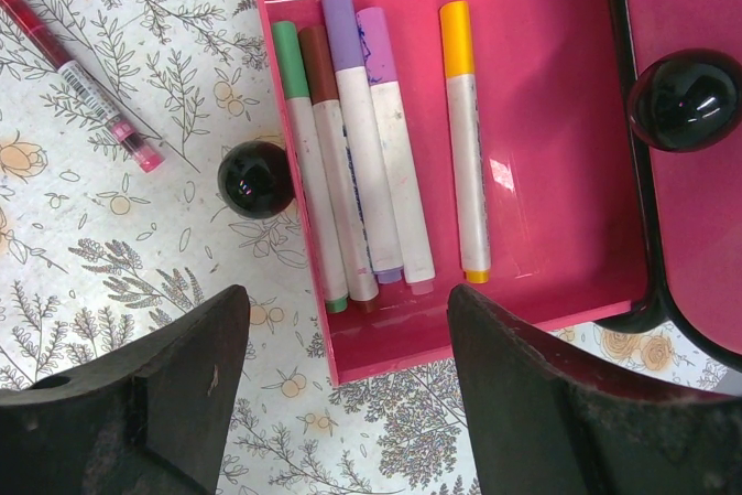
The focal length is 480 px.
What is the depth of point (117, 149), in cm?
23.2
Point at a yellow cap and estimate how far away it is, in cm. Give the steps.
Location: (454, 12)
Edges: (453, 2), (460, 74)
Size in pixels = √((460 - 453)² + (74 - 2)²) = 72 px
Real size ≈ 2.9 cm
Depth = focal length × real size / size in pixels = 480 × 2.9 / 72 = 19.3 cm
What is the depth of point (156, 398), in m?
0.08
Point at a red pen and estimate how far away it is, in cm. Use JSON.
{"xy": [123, 133], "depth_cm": 22.5}
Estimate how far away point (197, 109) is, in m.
0.24
